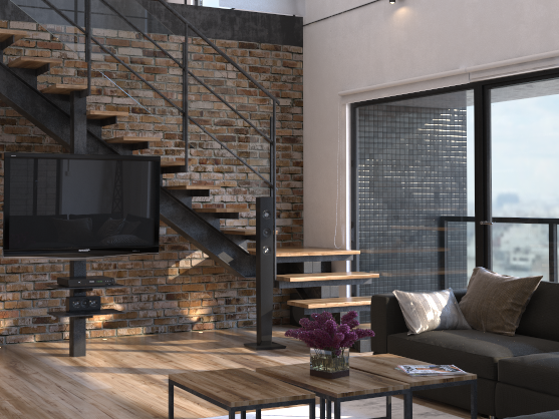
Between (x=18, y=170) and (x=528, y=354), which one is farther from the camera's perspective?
(x=18, y=170)

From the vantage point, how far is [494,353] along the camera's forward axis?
4.87 metres

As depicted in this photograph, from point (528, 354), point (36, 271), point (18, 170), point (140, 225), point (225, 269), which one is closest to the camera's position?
point (528, 354)

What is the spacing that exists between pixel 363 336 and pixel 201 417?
1.17 meters

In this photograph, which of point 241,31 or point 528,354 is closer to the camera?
point 528,354

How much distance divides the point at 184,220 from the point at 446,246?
6.98 ft

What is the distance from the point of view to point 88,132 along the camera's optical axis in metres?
6.97

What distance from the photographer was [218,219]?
24.7ft

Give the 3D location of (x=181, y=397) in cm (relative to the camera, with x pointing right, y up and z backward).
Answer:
(-59, -112, -529)

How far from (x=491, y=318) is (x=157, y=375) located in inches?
85.9

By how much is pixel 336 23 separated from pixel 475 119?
6.46 feet

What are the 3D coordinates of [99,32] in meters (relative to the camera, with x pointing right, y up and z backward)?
(-1.34, 1.32, -6.51)

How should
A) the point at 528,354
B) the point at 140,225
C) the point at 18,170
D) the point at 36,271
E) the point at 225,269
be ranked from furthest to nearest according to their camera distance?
the point at 225,269, the point at 36,271, the point at 140,225, the point at 18,170, the point at 528,354

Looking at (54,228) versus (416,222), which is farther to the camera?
(416,222)

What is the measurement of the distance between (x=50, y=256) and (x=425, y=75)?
3186 millimetres

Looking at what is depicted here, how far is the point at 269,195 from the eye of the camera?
7280 millimetres

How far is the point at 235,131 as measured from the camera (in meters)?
7.11

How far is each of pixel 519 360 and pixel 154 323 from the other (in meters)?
3.87

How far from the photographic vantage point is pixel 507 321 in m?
5.43

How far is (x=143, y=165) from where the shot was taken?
6.71m

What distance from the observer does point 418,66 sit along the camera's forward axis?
23.5ft

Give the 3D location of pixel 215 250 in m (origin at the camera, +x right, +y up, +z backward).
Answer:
(-0.55, -0.35, -7.59)

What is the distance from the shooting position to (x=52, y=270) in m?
7.32
